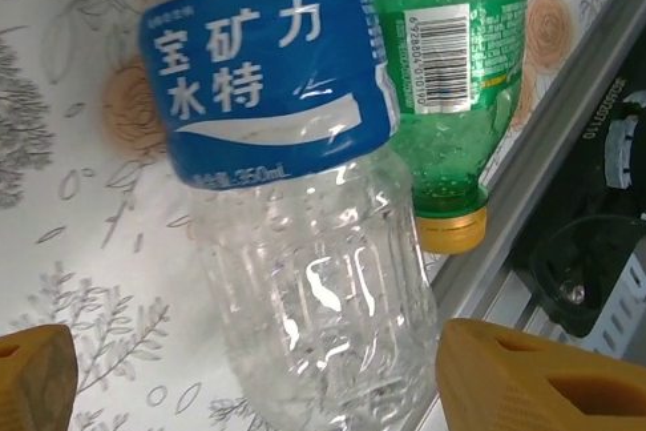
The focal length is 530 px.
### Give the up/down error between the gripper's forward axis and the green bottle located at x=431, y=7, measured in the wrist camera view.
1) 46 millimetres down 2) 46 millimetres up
2

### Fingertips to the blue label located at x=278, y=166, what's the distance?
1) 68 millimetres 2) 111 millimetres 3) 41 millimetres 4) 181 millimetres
3

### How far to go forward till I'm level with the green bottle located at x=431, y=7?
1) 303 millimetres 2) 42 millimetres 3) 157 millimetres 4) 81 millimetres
4

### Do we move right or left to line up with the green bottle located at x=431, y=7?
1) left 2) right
2

